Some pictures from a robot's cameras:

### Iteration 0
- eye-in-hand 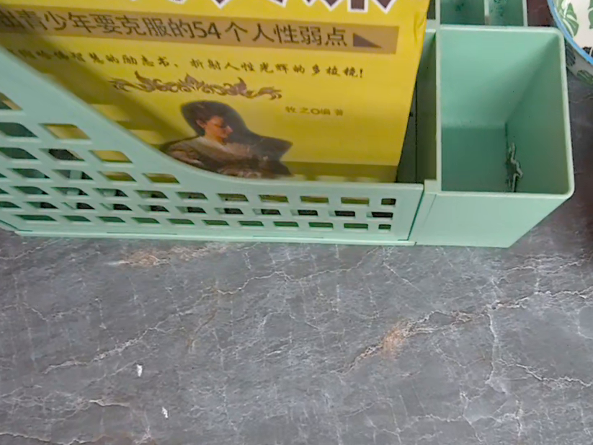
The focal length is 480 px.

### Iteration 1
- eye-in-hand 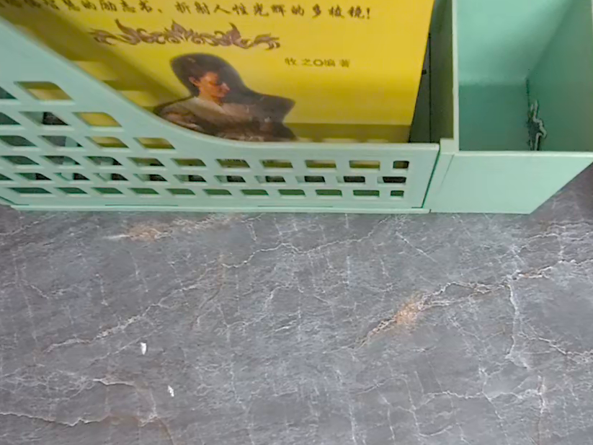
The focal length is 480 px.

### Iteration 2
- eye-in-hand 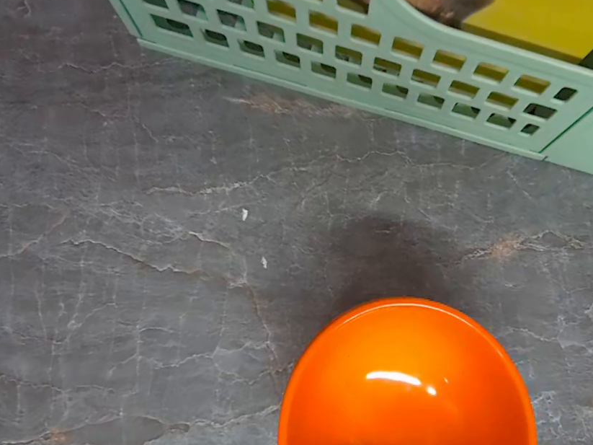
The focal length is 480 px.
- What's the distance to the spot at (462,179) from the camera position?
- 28.7 centimetres
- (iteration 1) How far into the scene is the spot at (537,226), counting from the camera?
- 27.2 centimetres
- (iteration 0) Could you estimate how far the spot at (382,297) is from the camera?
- 29.8 centimetres
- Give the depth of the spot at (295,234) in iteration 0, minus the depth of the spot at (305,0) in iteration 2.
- 8.1 centimetres
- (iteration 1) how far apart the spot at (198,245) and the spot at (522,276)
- 19.3 centimetres
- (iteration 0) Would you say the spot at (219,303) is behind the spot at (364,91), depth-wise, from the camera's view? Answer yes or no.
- yes
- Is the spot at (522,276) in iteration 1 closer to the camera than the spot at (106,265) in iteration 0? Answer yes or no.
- yes
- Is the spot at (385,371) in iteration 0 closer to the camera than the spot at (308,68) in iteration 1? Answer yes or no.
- no
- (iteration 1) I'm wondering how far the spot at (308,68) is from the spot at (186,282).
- 15.9 centimetres
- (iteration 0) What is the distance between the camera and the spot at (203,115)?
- 21.5 centimetres
